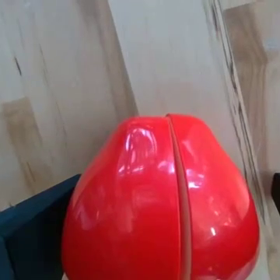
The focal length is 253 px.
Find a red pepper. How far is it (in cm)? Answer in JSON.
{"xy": [163, 203], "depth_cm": 6.8}
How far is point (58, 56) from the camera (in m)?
0.11
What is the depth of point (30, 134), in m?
0.11
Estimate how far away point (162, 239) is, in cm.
6.6
